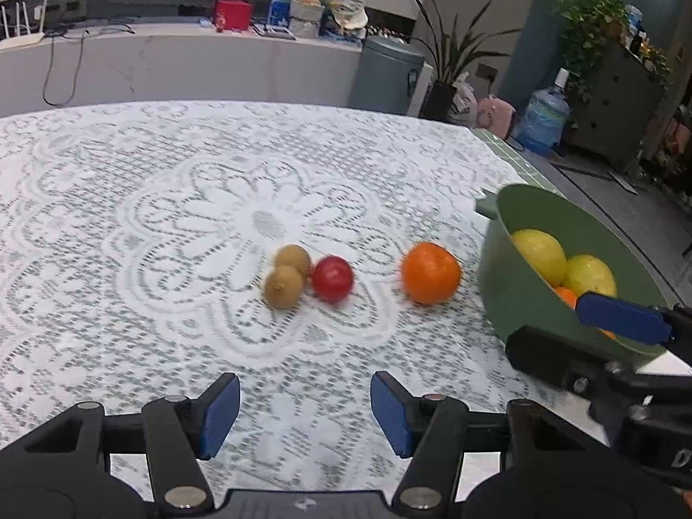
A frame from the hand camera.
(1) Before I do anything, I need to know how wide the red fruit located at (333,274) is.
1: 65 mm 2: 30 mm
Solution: 2
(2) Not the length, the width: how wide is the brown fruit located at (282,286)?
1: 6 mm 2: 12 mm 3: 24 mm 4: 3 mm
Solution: 3
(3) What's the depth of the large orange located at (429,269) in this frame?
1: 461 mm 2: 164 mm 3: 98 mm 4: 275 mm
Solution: 4
